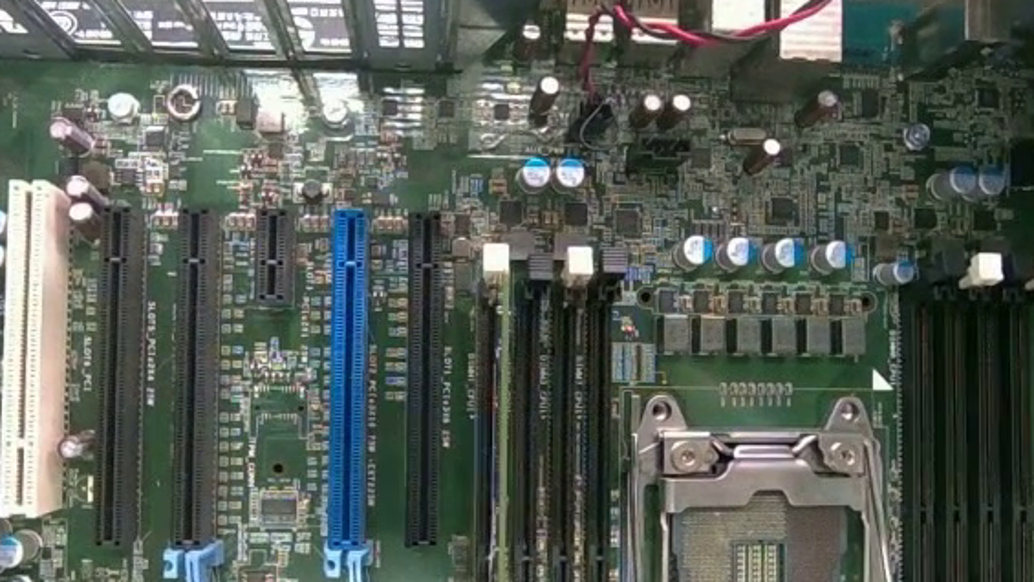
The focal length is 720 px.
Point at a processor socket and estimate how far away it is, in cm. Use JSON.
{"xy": [760, 559], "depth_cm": 20.4}
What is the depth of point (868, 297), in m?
0.211
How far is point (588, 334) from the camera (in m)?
0.203
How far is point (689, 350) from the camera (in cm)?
20.5
